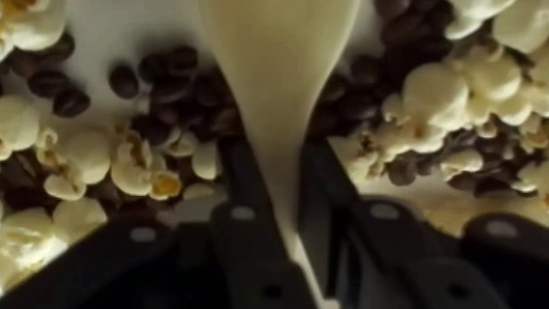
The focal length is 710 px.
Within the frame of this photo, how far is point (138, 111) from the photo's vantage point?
18.3 centimetres

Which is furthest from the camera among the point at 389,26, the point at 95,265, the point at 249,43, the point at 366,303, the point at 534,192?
the point at 534,192

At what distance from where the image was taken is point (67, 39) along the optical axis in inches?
6.44

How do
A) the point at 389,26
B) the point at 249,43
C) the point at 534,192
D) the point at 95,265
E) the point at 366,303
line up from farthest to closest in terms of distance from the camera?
the point at 534,192 → the point at 389,26 → the point at 249,43 → the point at 366,303 → the point at 95,265

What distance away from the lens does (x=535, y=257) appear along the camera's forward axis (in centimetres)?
12.3

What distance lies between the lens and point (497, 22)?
176 millimetres

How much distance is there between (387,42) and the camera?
0.596 ft

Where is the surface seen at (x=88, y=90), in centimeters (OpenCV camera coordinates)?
(-4.8, -1.6, 17.6)

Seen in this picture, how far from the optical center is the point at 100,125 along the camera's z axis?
0.603 ft

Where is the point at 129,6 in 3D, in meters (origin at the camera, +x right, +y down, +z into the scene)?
(-0.034, -0.035, 0.163)

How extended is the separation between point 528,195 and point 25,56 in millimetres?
140

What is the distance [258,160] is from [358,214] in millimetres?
32

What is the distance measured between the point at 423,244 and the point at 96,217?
99 mm

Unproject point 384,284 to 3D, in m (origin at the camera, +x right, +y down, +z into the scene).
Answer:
(0.016, 0.020, 0.115)

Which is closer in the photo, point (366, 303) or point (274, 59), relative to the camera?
point (366, 303)

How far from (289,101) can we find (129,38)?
0.043 metres

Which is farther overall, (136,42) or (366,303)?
(136,42)

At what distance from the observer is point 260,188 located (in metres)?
0.143

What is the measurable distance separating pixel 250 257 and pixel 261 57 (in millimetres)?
58

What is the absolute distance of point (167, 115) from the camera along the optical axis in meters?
0.179

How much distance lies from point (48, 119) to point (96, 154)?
0.052 ft

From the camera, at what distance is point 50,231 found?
19.2cm
